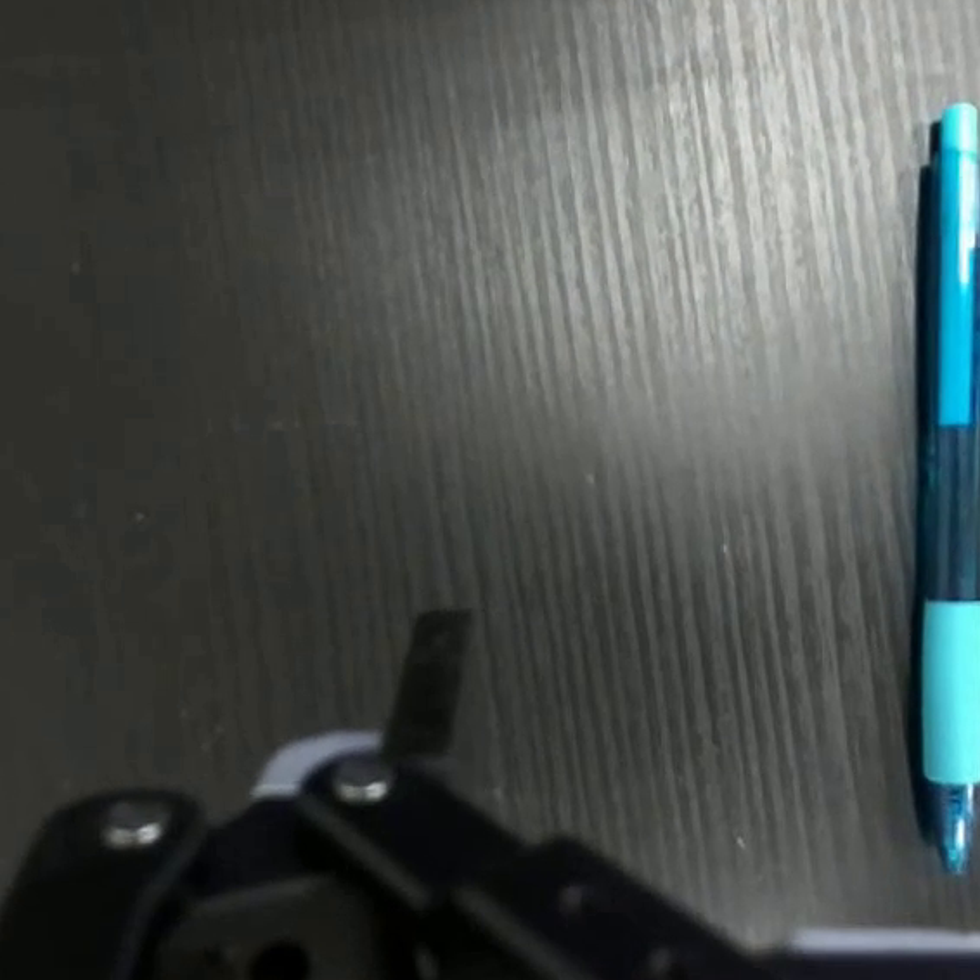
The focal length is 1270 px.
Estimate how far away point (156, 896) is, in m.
0.098
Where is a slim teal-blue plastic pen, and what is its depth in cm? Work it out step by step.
Location: (954, 492)
Opposite edges: (952, 871), (965, 104)
Size in the image = sqrt((965 - 952)**2 + (871 - 104)**2) = 767 px
Actual size ~ 13.8 cm
Distance from the camera = focal length * actual size / size in the image = 1270 * 13.8 / 767 = 22.9 cm
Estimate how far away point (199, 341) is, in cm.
22.0
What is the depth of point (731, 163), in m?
0.227
